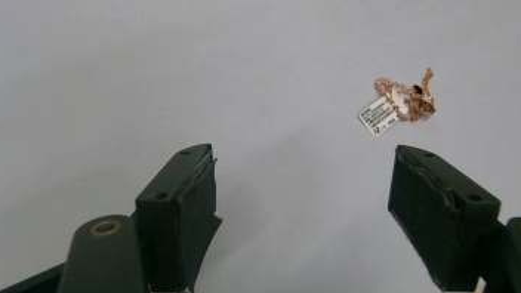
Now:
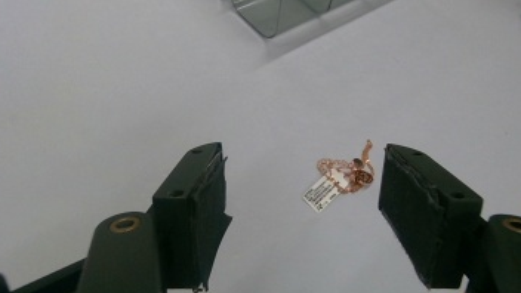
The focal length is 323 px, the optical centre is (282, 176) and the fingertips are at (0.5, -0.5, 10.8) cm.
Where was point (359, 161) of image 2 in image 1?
[419, 88]
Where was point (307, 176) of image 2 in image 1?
[363, 96]
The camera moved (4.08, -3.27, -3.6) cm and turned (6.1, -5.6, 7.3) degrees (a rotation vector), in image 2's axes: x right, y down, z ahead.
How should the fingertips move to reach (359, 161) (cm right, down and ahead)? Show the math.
Match in image 1: (419, 88)
Lens distortion: small
Without the rotation = (419, 88) rotated by (-6.1, 5.6, -7.3) degrees = (443, 102)
Disparity in x = 443 - 359 = 84 px
Pixels from centre = 443 - 282 = 161 px
Depth = (focal length * move right - pixels from centre * move ahead) / disparity = (323 * 4.08 - 161 * (-3.6)) / 84 = (1317.84 - (-579.6)) / 84 = 1897.44 / 84 = 22.6 cm
Right of the camera = (x - centre x) * depth / focal length = (359 - 282) * 22.6 / 323 = 5.4 cm
Down from the camera = (y - centre y) * depth / focal length = (161 - 176) * 22.6 / 323 = -1.0 cm
Offset = (right, down, depth) - fingertips = (5.4, -1.0, 22.6) - (0.5, -0.5, 10.8) = (4.9, -0.5, 11.8) cm
Would closing now pinch that exact spot? no
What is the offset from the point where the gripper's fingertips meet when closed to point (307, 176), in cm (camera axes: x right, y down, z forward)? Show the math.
Match in image 1: (363, 96)
Lens distortion: small
Without the rotation = (363, 96) rotated by (-6.1, 5.6, -7.3) degrees = (386, 118)
Disparity in x = 386 - 307 = 79 px
Pixels from centre = 386 - 282 = 104 px
Depth = (focal length * move right - pixels from centre * move ahead) / disparity = (323 * 4.08 - 104 * (-3.6)) / 79 = (1317.84 - (-374.4)) / 79 = 1692.24 / 79 = 21.4 cm
Right of the camera = (x - centre x) * depth / focal length = (307 - 282) * 21.4 / 323 = 1.7 cm
Down from the camera = (y - centre y) * depth / focal length = (176 - 176) * 21.4 / 323 = 0.0 cm
Offset = (right, down, depth) - fingertips = (1.7, 0.0, 21.4) - (0.5, -0.5, 10.8) = (1.2, 0.5, 10.6) cm
Would closing now pinch that exact spot? no
